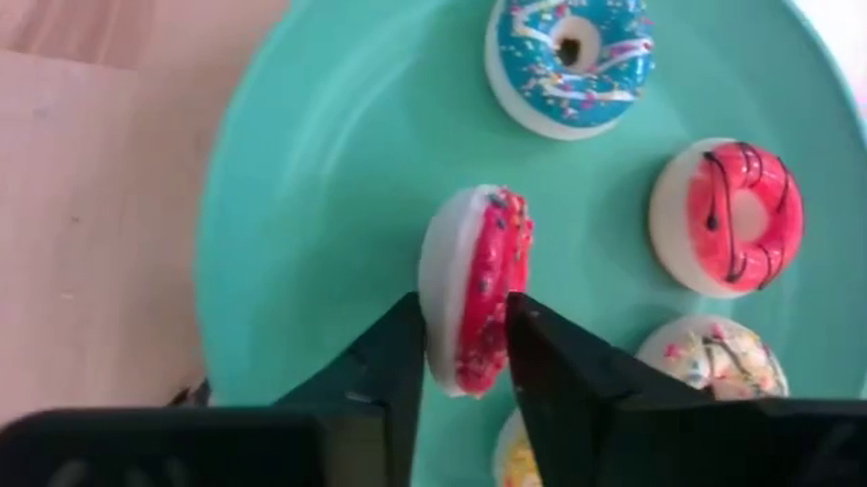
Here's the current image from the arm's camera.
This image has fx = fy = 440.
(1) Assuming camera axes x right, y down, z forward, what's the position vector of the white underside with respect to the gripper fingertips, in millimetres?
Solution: (-9, -7, -14)
